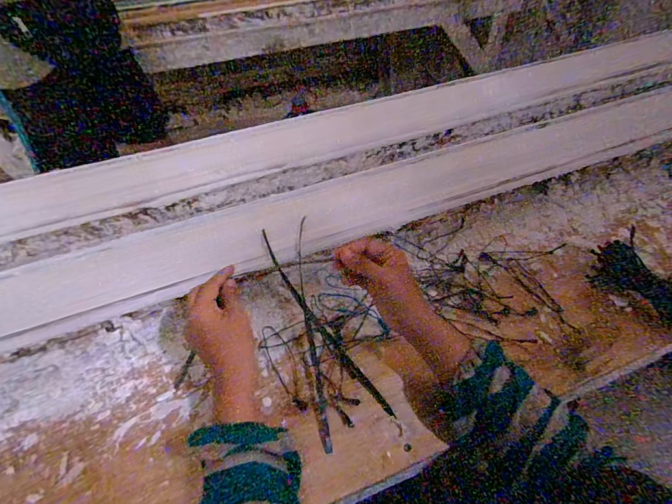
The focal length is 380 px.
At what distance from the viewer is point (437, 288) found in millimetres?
520

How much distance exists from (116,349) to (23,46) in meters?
0.920

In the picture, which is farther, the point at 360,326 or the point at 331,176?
the point at 331,176

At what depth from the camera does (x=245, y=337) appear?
16.68 inches

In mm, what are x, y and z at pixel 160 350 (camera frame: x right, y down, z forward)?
(-220, 125, 495)

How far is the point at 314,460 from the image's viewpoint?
0.394 m

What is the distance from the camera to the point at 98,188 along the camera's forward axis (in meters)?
0.946

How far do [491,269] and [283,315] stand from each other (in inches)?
11.97

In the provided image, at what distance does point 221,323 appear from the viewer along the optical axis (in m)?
0.418

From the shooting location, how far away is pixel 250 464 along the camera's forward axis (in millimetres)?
360

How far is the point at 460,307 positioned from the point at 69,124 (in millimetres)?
1178

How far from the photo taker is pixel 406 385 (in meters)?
0.428

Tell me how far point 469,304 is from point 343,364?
18.9 cm

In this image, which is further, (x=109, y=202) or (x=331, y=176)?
(x=109, y=202)

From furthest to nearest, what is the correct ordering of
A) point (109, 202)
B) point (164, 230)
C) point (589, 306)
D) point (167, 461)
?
point (109, 202) > point (164, 230) > point (589, 306) > point (167, 461)

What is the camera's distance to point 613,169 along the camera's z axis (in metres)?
0.653

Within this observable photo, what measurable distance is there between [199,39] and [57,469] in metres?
1.347

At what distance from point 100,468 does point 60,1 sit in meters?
1.077

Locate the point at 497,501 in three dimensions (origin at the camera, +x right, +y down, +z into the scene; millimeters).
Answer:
(156, 239, 350)

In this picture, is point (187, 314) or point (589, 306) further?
point (589, 306)

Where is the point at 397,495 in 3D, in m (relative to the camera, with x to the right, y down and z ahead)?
(0.062, 0.243, 0.371)

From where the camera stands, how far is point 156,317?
514 mm

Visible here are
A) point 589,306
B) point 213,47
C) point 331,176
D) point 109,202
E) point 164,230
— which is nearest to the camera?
point 589,306
